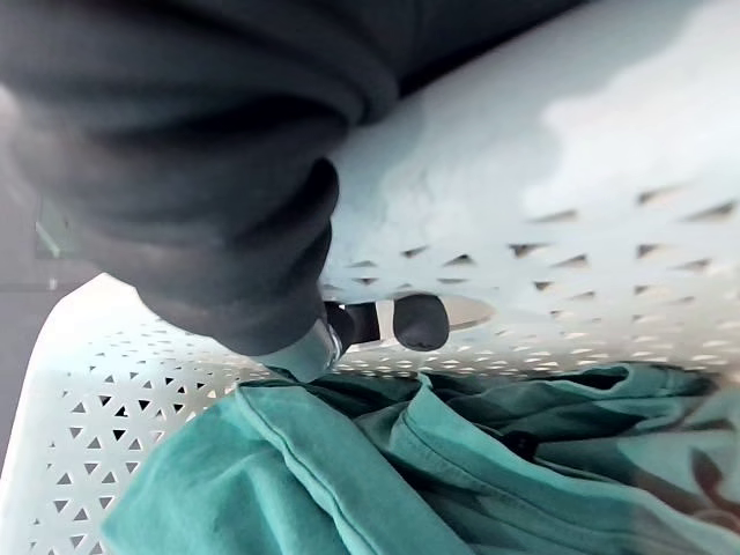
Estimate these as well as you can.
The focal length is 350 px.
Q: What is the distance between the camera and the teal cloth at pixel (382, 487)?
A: The teal cloth at pixel (382, 487) sits about 0.139 m away.
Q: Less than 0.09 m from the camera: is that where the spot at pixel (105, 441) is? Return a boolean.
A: False
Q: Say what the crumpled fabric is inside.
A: A white container with triangular holes
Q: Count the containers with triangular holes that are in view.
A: There is one container with triangular holes.
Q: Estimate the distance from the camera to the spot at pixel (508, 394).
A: 0.179 m or so.
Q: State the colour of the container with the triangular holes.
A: The container is white.
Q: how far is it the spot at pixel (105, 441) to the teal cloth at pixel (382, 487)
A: It comes to 0.151 m.
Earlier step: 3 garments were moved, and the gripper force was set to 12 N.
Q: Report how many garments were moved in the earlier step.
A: 3 garments were moved.
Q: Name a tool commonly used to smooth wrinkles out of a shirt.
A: An iron
